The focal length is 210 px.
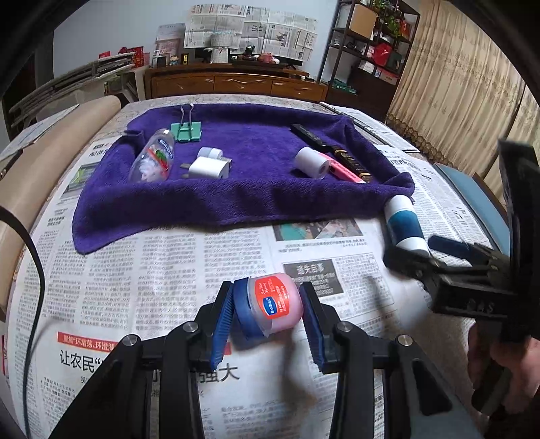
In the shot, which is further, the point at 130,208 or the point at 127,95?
the point at 127,95

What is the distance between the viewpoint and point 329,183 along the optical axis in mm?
164

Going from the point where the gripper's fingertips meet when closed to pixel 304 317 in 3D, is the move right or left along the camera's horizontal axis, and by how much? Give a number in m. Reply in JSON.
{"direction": "right", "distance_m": 0.020}

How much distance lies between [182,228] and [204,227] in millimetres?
18

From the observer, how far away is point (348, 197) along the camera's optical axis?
0.570ft

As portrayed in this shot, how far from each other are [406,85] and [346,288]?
299.6cm

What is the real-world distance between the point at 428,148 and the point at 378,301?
8.771 ft

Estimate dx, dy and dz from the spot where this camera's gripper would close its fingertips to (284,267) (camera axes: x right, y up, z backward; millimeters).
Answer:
(13, 11, -20)

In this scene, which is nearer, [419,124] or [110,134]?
[110,134]

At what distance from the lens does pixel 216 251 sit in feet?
0.490

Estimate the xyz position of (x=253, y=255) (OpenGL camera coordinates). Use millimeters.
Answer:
(-10, -15, -153)

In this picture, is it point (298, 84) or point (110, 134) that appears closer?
point (110, 134)

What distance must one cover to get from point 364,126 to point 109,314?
572mm

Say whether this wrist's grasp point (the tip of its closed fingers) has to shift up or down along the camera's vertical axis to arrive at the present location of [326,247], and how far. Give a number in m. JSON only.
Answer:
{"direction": "up", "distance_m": 0.025}

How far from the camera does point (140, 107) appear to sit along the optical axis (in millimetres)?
345

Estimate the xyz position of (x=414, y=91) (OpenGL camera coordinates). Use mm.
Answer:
(1829, 1776, -1591)

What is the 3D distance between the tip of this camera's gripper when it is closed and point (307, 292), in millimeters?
34

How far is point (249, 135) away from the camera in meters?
0.268

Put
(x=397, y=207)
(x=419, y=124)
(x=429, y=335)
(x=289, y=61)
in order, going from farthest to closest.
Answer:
1. (x=419, y=124)
2. (x=289, y=61)
3. (x=397, y=207)
4. (x=429, y=335)

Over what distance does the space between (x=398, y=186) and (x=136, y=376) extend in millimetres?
259

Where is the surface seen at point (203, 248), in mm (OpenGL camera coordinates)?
(-47, -10, -149)

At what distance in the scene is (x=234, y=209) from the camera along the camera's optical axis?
0.510 ft

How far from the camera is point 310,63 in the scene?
175.7 cm

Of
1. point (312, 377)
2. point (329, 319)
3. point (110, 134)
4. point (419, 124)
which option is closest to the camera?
point (329, 319)

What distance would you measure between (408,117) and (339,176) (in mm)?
2770

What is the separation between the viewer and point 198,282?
13.2cm

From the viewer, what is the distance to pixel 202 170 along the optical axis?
0.161m
